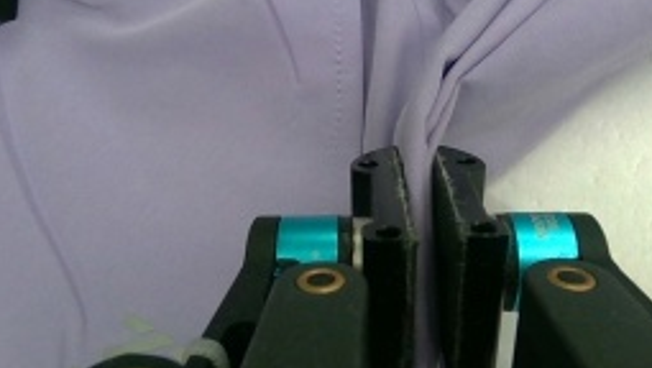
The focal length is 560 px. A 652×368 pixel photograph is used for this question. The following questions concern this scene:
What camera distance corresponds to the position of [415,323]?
3.06 inches

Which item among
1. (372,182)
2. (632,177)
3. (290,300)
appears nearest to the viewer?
(290,300)

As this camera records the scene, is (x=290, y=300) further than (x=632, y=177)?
No

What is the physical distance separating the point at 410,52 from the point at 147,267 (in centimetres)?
6.9

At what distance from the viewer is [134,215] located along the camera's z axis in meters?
0.121

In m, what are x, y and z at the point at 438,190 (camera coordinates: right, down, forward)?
(0.019, 0.001, 0.091)

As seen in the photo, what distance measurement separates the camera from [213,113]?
0.128 meters

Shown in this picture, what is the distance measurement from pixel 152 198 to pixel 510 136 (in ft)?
0.249

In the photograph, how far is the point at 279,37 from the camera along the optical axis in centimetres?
12.8

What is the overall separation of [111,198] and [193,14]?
47 millimetres

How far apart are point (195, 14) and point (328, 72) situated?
0.038 meters

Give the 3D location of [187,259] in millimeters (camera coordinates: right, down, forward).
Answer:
(-27, 15, 112)

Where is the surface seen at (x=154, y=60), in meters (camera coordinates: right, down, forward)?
(-0.040, -0.029, 0.137)

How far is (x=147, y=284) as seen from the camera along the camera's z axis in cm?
11.2

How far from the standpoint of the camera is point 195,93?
131 millimetres

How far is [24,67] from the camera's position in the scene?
0.485 feet

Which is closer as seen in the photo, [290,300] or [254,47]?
[290,300]

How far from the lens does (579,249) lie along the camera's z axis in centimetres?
7.4

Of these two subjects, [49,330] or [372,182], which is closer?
[372,182]

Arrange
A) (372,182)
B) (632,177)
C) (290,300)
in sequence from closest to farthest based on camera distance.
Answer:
1. (290,300)
2. (372,182)
3. (632,177)

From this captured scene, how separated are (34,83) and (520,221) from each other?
123 mm

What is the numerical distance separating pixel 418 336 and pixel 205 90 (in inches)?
3.01

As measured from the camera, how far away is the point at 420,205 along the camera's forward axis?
0.312 ft
